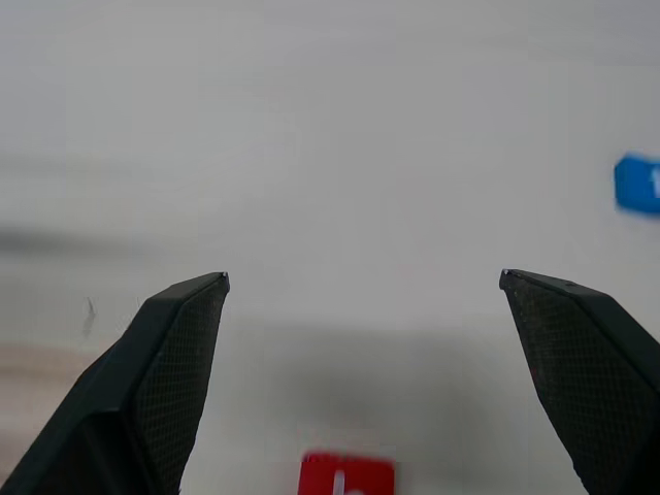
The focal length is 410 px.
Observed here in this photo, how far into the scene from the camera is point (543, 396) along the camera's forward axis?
0.084 metres

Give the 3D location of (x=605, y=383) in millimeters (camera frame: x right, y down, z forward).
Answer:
(46, 22, 66)

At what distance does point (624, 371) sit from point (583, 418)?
0.048ft

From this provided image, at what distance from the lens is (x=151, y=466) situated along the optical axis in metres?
0.062

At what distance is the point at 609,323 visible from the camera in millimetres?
68

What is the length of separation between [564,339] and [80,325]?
0.171 meters

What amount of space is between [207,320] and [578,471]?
0.077 m

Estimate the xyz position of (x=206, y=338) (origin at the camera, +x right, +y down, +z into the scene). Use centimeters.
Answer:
(-2.6, 2.0, 8.8)

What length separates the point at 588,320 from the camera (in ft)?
0.232

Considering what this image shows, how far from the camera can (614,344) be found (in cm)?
6.4

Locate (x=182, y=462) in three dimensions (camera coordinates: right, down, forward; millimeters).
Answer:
(-26, 39, 73)

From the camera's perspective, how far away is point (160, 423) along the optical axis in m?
0.064

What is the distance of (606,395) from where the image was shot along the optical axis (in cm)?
6.6

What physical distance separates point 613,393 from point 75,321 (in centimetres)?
18.1

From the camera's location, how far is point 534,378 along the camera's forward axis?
0.088 m

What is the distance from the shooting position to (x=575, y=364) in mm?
73
